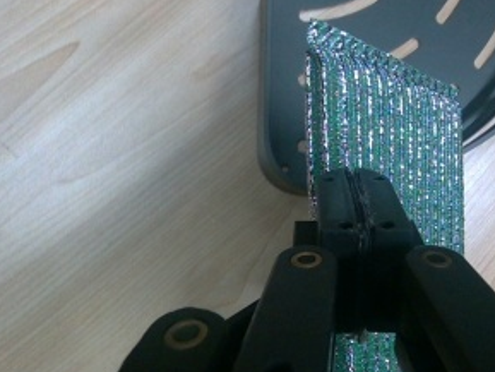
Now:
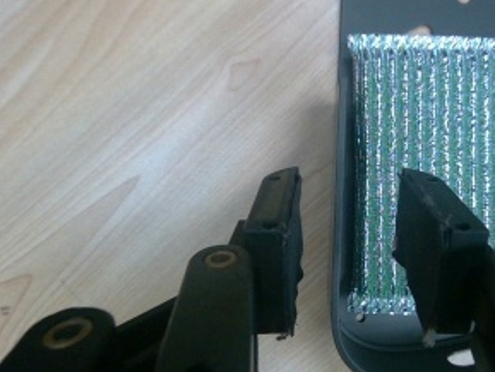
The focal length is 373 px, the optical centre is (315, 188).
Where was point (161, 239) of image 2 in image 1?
[103, 99]
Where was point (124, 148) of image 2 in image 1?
[64, 15]
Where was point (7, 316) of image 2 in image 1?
out of view
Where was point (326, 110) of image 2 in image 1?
[252, 1]
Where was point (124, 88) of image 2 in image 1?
out of view
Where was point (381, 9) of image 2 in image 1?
out of view
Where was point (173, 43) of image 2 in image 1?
out of view
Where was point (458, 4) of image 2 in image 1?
out of view
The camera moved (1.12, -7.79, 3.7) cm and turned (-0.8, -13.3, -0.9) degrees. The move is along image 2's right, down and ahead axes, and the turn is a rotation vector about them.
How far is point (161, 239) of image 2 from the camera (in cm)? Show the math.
Same point in image 1: (103, 99)
Lens distortion: small
Without the rotation = (103, 99) rotated by (0.8, 13.3, 0.9) degrees = (207, 100)
Disparity in y = 100 - 239 = -139 px
Pixels from centre = 100 - 188 = -88 px
Depth = (focal length * move down - pixels from centre * move ahead) / disparity = (373 * (-7.79) - (-88) * 3.7) / (-139) = (-2905.67 - (-325.6)) / (-139) = -2580.07 / (-139) = 18.6 cm
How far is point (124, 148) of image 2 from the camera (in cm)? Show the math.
Same point in image 1: (64, 15)
Lens distortion: small
Without the rotation = (64, 15) rotated by (0.8, 13.3, 0.9) degrees = (176, 26)
Disparity in y = 26 - 148 = -122 px
Pixels from centre = 26 - 188 = -162 px
Depth = (focal length * move down - pixels from centre * move ahead) / disparity = (373 * (-7.79) - (-162) * 3.7) / (-122) = (-2905.67 - (-599.4)) / (-122) = -2306.27 / (-122) = 18.9 cm
